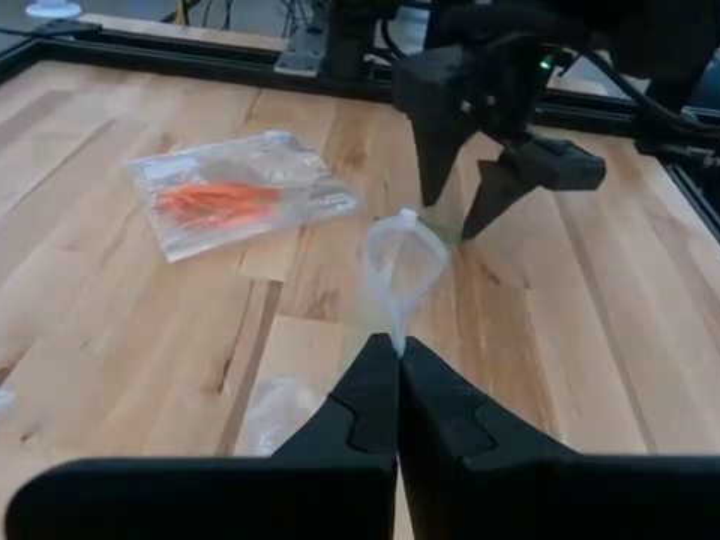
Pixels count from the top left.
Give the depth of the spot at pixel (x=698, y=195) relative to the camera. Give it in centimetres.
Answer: 50.1 cm or so.
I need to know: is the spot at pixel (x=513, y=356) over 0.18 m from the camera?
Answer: Yes.
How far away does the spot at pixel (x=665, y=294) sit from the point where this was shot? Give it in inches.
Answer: Around 14.8 in.
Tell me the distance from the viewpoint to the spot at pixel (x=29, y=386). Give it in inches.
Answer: Depth: 10.0 in.
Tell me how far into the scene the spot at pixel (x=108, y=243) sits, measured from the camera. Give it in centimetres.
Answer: The camera is 34.6 cm from the spot at pixel (x=108, y=243).
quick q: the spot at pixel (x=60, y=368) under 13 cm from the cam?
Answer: No.
